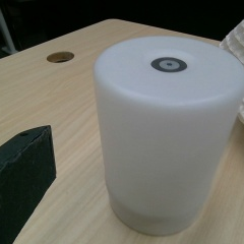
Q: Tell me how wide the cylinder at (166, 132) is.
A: 7.6 centimeters
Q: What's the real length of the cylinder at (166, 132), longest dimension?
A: 14.0 centimeters
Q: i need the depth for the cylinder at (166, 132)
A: 10.3 centimeters
